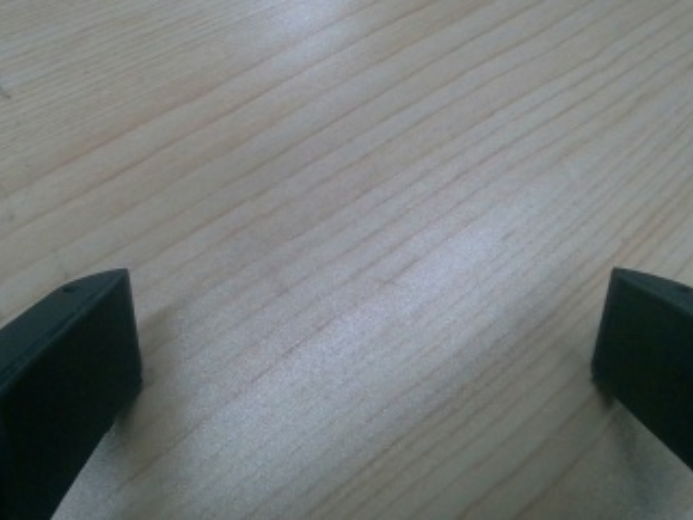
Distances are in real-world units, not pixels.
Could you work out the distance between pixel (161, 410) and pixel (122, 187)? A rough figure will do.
Approx. 2 inches
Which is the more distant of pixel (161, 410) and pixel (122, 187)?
Pixel (122, 187)
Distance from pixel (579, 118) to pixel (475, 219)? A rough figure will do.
Approx. 2 inches
